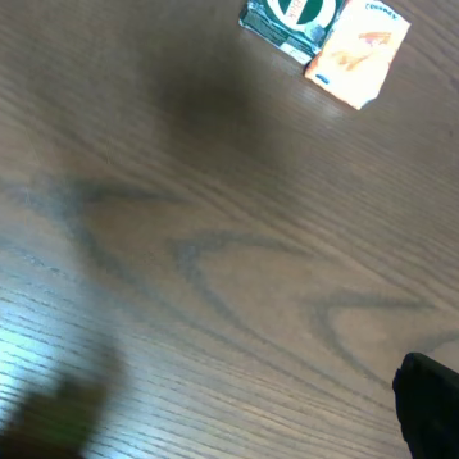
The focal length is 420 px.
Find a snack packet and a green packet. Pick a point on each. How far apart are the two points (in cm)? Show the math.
Snack packet: at (349, 68), depth ≈ 29.7 cm
Green packet: at (292, 23), depth ≈ 29.2 cm
Difference in the image plane ≈ 5.1 cm
Depth difference = 29.7 − 29.2 = 0.5 cm
Distance = √(difference in the image plane² + depth difference²) = √(5.1² + 0.5²) = 5.1 cm
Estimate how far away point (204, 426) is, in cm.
28.3
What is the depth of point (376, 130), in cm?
33.3
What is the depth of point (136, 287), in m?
0.277
